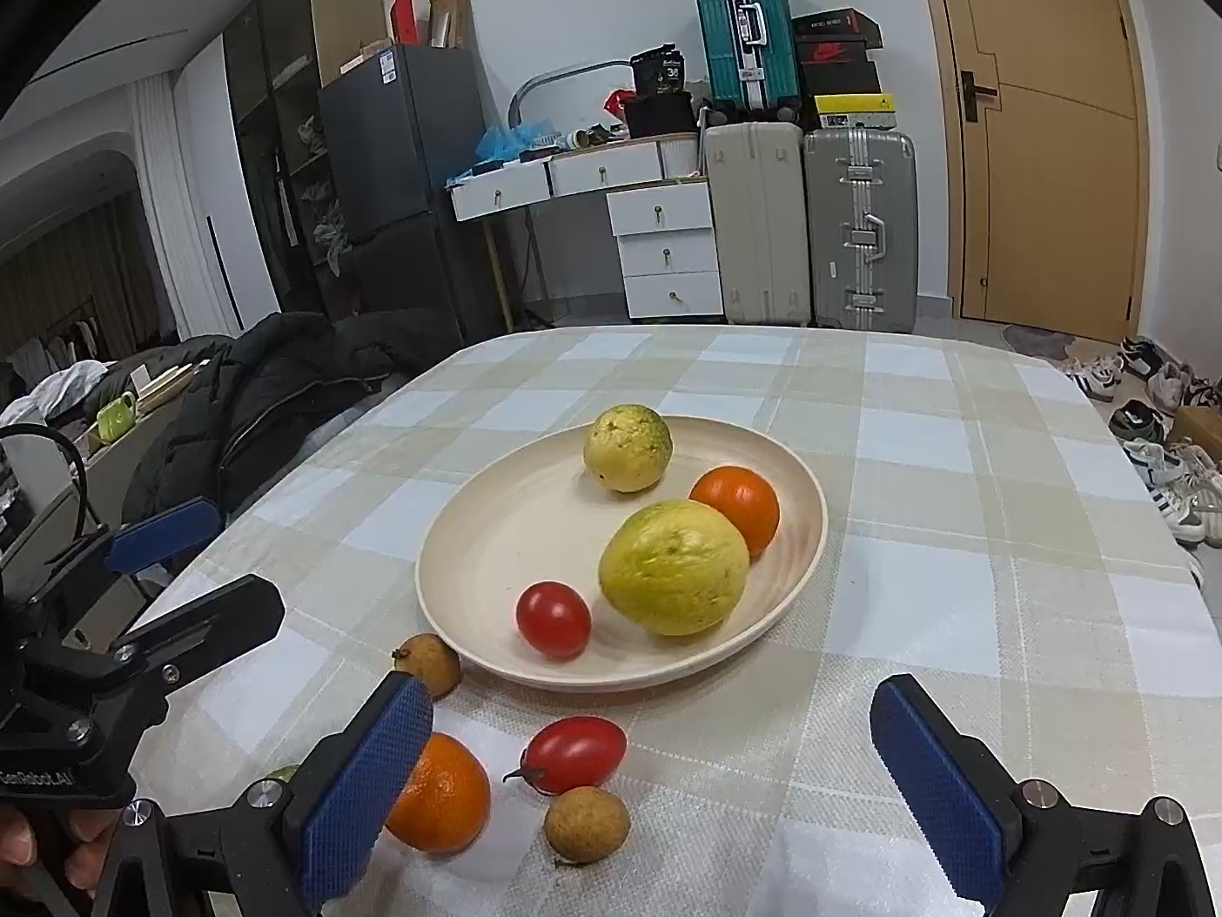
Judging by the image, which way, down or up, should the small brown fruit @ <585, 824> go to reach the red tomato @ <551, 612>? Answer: Up.
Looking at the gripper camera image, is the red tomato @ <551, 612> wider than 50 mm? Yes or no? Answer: No.
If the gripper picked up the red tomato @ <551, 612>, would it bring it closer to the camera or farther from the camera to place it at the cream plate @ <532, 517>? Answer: Farther.
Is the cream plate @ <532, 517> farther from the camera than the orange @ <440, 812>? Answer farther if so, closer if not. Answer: Farther.
